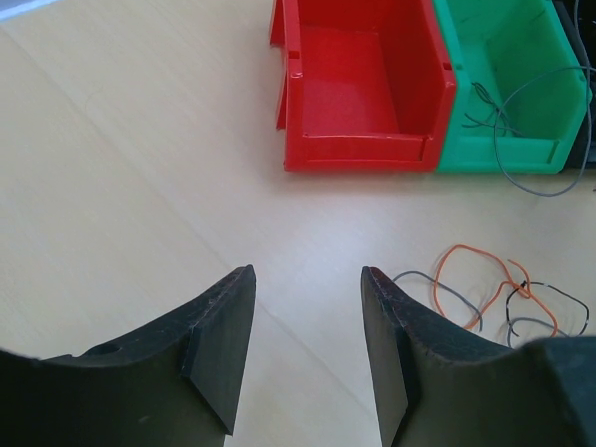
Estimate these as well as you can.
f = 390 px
Prompt: After going 32 centimeters forward, am I still short of the red bin at <367, 95>? Return a boolean.
Response: False

Prompt: distance from fingertips to the green bin at <503, 34> (centimetres)? Roughly is fine.
Response: 37 centimeters

Prompt: Left or right: where is the red bin at <367, 95> relative to the jaws?
Response: Right

